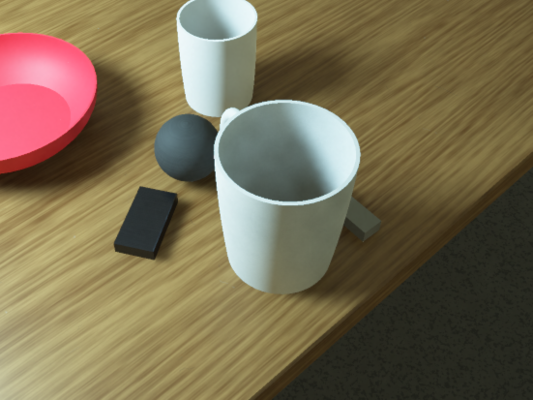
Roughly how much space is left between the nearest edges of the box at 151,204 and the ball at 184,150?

around 1.2 centimetres

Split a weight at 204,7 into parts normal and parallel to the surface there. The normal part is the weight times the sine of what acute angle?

around 0 deg

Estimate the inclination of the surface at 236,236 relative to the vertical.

around 4 deg

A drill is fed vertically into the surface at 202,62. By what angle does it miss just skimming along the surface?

around 1 deg

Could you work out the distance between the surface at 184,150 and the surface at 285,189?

around 8.7 centimetres

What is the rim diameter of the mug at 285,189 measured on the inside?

around 9.1 centimetres

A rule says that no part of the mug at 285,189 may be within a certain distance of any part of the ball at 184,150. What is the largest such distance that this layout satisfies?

around 0.9 centimetres

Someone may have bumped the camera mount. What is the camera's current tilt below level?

around 50 deg

